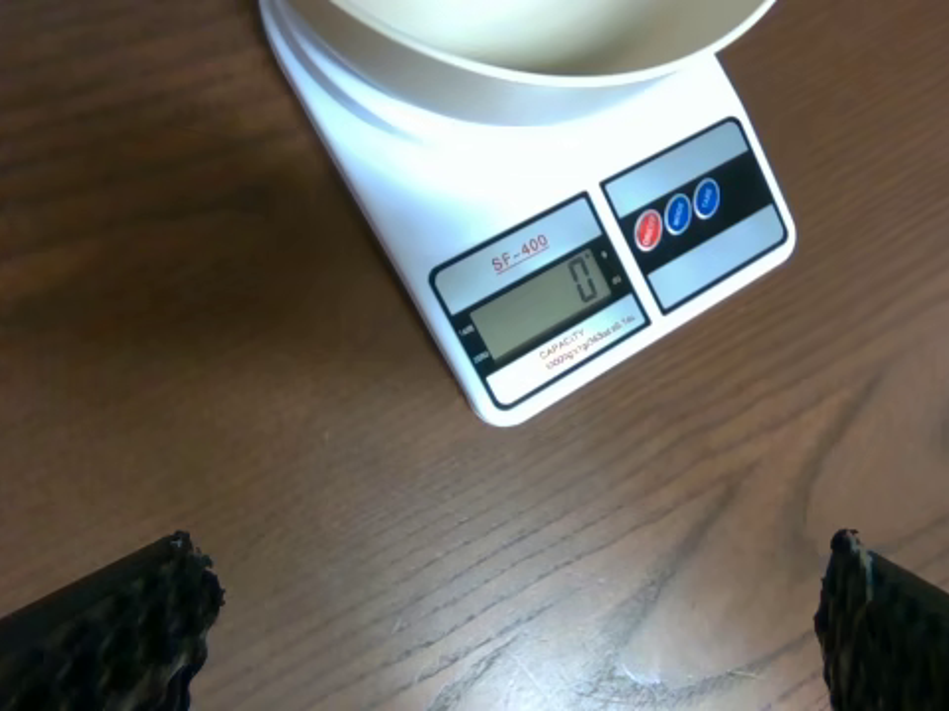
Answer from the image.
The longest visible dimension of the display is 5.0 cm.
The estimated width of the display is 1.8 cm.
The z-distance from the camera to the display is 23.1 cm.
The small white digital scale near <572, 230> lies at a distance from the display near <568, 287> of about 2.1 cm.
